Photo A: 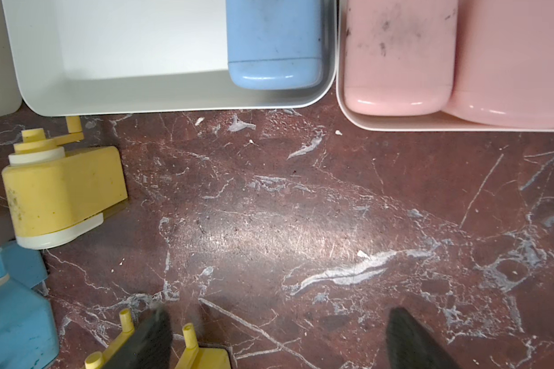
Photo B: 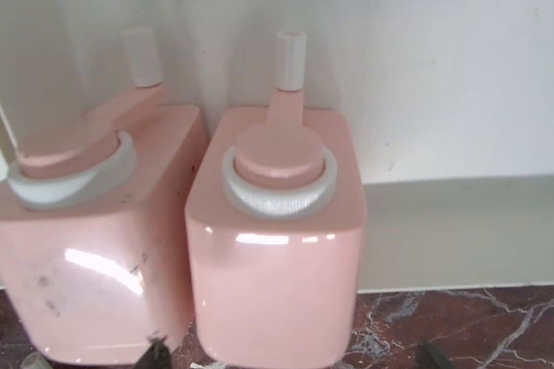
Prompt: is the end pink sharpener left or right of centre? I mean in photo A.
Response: right

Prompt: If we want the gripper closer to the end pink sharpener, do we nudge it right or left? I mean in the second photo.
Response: left

